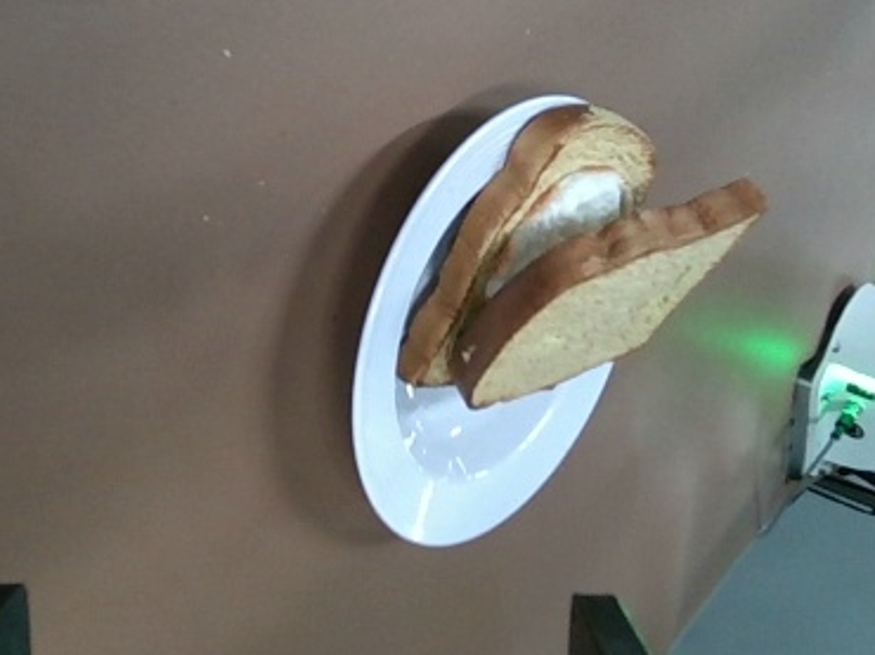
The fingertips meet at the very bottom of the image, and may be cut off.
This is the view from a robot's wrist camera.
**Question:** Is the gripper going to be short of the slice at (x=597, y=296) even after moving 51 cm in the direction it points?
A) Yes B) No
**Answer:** B

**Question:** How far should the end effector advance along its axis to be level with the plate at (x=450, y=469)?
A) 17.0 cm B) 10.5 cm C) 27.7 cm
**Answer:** C

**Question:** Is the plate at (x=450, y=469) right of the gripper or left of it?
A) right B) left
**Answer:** A

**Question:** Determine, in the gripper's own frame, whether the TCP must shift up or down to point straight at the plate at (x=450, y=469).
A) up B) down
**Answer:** B

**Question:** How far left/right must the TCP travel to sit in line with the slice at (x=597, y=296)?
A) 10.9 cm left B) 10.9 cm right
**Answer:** B

